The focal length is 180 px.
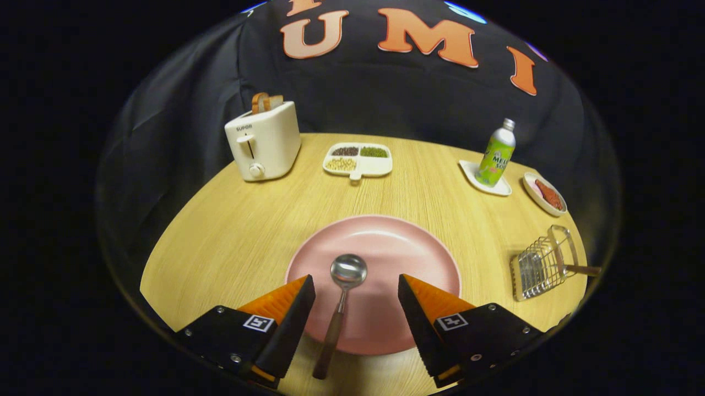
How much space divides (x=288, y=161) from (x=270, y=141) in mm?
81

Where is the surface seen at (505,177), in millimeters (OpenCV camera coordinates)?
(460, -97, 410)

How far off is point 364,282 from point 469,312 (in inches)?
6.13

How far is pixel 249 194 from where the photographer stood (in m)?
0.342

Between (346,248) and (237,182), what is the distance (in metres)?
0.345

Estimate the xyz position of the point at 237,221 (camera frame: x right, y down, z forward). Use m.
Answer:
(-0.223, 0.036, 0.284)

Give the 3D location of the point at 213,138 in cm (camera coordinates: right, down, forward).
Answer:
(-63.8, -34.3, 55.5)

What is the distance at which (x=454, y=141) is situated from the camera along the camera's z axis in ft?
1.920

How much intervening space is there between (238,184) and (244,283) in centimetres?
28.7

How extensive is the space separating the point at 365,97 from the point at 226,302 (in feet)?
2.458

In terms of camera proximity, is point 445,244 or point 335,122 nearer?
point 445,244

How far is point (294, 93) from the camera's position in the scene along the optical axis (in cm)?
57.8

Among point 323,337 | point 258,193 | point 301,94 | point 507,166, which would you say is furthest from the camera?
point 301,94

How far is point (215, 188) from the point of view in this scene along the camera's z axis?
0.364 meters

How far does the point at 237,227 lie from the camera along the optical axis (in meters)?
0.273

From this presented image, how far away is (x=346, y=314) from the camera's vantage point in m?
0.173

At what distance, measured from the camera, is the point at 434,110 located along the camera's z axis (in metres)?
0.515

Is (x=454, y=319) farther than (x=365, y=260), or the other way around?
(x=365, y=260)

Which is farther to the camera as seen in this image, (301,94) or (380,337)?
(301,94)

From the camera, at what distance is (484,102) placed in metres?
0.412

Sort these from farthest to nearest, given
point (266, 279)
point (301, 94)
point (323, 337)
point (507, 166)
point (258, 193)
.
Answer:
point (301, 94), point (507, 166), point (258, 193), point (266, 279), point (323, 337)

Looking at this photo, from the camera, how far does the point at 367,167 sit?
39.8 centimetres

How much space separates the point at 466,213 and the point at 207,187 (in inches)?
24.92
